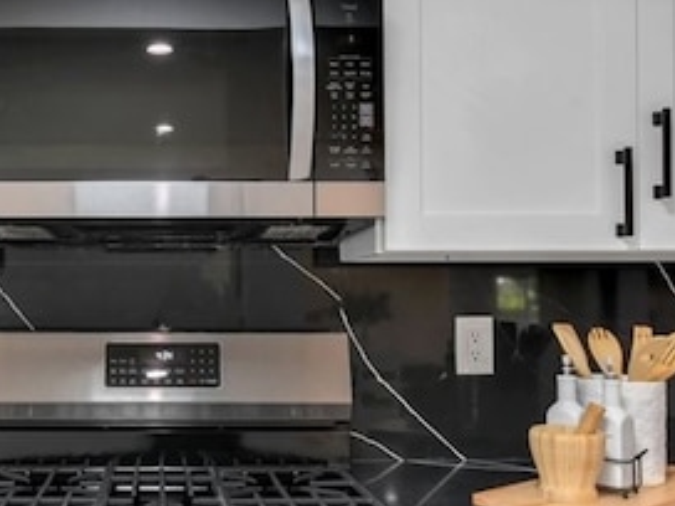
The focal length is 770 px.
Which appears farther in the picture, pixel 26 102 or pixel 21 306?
pixel 21 306

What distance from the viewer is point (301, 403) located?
1.65 m

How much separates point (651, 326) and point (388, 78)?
860mm

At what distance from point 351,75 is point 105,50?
1.41 ft

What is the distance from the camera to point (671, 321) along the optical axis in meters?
1.90

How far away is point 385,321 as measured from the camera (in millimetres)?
1771

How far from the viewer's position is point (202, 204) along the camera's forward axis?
132 centimetres

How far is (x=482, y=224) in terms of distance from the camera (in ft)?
4.99

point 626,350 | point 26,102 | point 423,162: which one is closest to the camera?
point 26,102

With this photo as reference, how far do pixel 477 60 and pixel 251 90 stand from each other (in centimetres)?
44

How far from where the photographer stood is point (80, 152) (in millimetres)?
1291

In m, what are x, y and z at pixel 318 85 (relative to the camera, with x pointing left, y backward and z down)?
(0.04, -1.39, -0.29)

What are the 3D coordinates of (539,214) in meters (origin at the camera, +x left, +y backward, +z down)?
(-0.36, -1.55, -0.07)

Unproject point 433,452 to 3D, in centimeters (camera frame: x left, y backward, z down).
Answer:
(-20, -178, 45)

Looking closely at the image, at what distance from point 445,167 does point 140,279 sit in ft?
2.19

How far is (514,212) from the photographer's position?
1537 mm

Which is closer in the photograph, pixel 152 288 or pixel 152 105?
pixel 152 105

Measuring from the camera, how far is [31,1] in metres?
1.28

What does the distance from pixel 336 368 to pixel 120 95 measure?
2.45 feet

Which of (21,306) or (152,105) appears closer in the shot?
(152,105)

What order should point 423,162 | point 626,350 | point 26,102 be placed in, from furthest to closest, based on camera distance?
point 626,350 > point 423,162 > point 26,102

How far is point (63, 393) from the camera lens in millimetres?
1552

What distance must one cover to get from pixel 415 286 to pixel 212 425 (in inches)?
21.6
